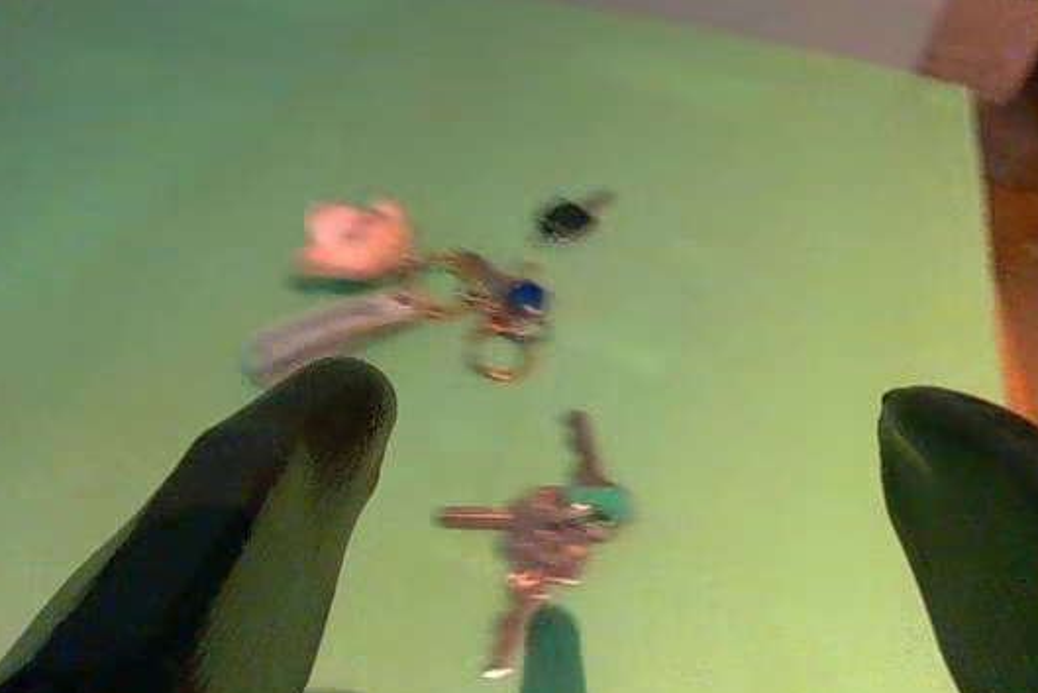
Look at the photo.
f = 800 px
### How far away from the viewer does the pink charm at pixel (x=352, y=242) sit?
28.2 cm

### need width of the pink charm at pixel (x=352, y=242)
3.7 cm

